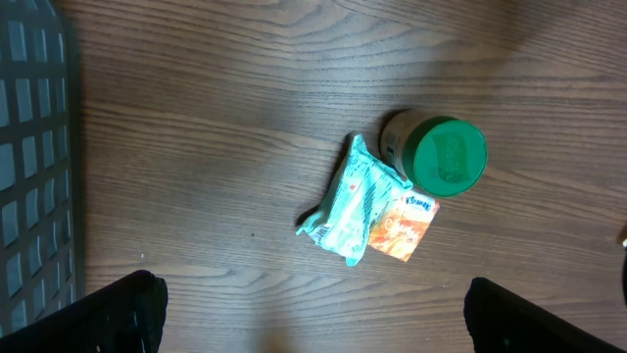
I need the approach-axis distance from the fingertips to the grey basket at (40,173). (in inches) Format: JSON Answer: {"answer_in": 5.0}
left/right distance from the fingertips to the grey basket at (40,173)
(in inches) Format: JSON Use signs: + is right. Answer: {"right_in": -7.5}
